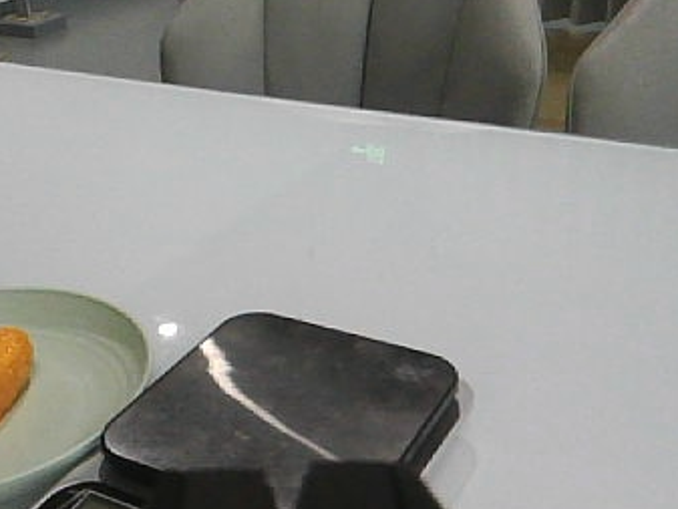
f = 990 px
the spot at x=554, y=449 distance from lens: 50.7 cm
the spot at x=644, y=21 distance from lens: 109.4 cm
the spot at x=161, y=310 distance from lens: 63.8 cm
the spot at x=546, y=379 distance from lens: 56.3 cm
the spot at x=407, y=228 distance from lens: 74.7 cm
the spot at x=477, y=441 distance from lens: 51.2 cm
